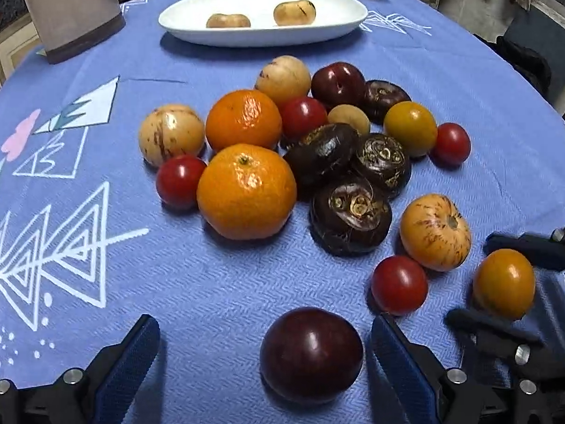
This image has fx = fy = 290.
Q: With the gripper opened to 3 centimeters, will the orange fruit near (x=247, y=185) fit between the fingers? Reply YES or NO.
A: NO
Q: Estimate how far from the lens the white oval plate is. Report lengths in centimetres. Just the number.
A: 28.8
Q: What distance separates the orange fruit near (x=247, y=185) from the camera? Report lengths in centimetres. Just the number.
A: 12.2
